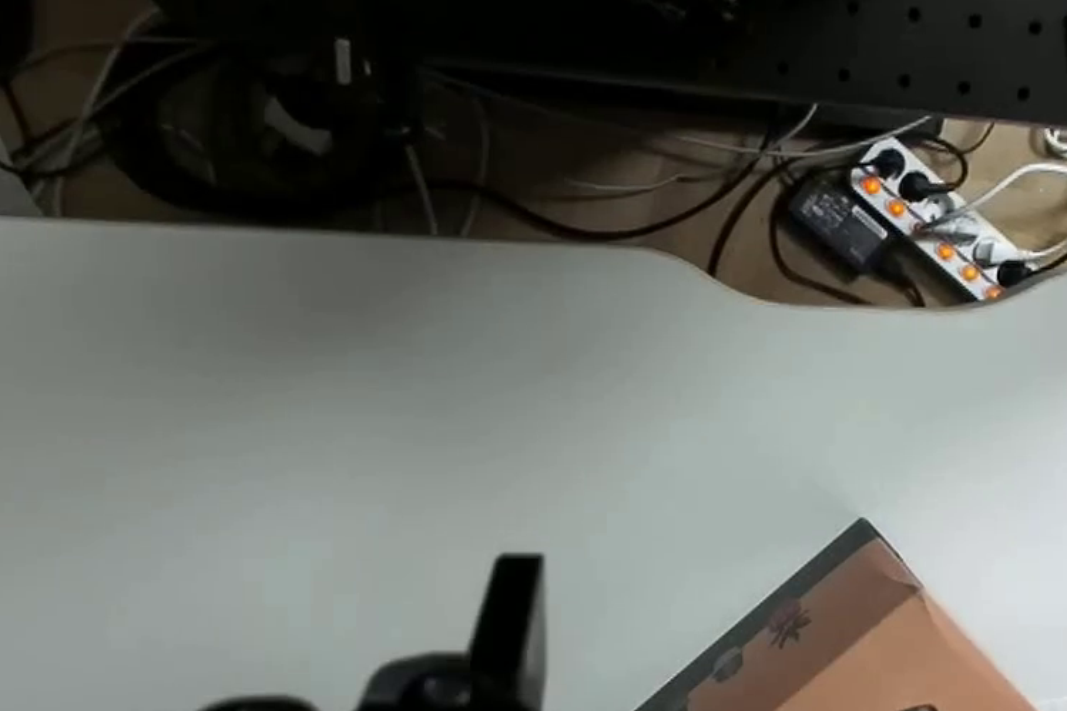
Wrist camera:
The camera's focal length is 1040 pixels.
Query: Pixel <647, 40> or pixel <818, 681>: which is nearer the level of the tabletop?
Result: Pixel <647, 40>.
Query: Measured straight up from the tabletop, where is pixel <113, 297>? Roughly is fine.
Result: 0 millimetres.
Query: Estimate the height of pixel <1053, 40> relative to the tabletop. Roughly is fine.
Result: 48 millimetres.
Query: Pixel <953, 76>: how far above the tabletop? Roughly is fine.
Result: 48 millimetres.
